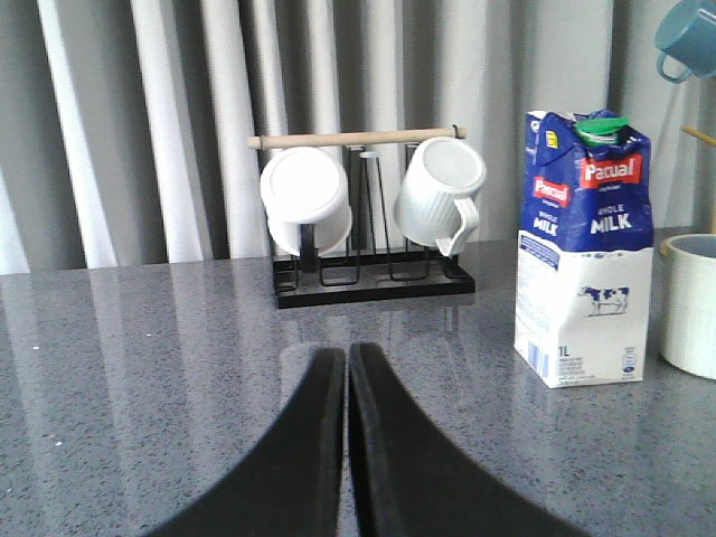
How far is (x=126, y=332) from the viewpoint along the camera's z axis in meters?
0.53

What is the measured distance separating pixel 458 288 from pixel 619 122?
0.898 feet

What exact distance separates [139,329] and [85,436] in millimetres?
170

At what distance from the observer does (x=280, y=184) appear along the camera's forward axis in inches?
20.85

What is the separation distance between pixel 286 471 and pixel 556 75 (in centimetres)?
80.7

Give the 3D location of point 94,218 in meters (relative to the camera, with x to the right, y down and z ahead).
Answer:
(-0.343, -0.033, 0.718)

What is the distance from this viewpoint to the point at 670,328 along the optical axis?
1.431ft

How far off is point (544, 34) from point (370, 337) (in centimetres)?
51.7

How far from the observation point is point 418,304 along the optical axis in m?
0.57

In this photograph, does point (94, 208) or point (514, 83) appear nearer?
point (94, 208)

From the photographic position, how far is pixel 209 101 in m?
0.72

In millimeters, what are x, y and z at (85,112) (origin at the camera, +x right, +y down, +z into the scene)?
(-334, -161, 677)

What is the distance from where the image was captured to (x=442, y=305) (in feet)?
1.85

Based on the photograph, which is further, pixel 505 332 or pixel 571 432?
pixel 505 332

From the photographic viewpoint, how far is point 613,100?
0.82 metres

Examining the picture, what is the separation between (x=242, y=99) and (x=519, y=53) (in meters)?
0.39

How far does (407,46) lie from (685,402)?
533 millimetres

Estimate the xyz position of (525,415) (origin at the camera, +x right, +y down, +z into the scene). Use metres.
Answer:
(0.115, 0.118, 0.380)

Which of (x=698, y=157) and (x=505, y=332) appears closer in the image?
(x=505, y=332)

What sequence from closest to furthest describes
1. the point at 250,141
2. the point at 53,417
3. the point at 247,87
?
the point at 53,417, the point at 250,141, the point at 247,87

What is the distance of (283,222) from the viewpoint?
0.55 m

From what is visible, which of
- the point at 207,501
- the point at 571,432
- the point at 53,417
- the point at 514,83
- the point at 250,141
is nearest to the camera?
the point at 207,501

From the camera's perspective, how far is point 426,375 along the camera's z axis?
1.425ft
